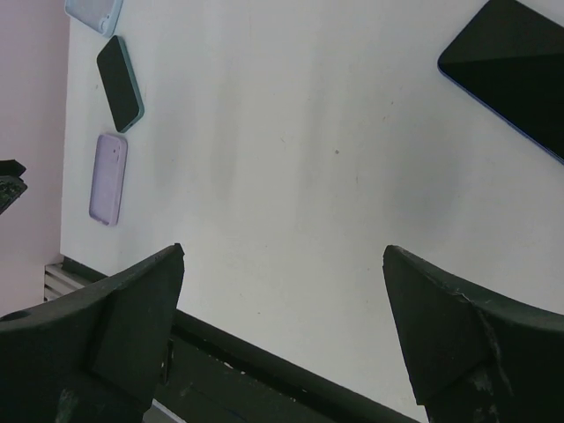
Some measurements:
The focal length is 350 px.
[request] Please verify whether the lens is less than 20 centimeters from the spot at pixel column 207, row 210. (Y/N)
[reply] N
[request] Work out how far the spot at pixel column 543, row 255 is from the camera's viewpoint.
[reply] 27.0 centimeters
[request] How far away from the viewer does the spot at pixel column 55, row 215 sit?
[reply] 73.0 centimeters
[request] For the spot at pixel column 311, row 232 and the spot at pixel column 107, row 235, whose distance to the camera is larger?
[reply] the spot at pixel column 107, row 235
[request] How much is the distance from the spot at pixel column 543, row 255 to the spot at pixel column 107, row 235?
[reply] 61.1 centimeters
[request] Where along the depth axis is the spot at pixel column 423, row 68, counting from the camera?
[reply] 31.5 centimeters
[request] What's the length of the vector from the spot at pixel column 423, row 68 to the spot at pixel column 207, row 210?
[reply] 30.8 centimeters
[request] From this vantage point, how far off is the spot at pixel column 478, row 346?
[reply] 7.6 centimeters
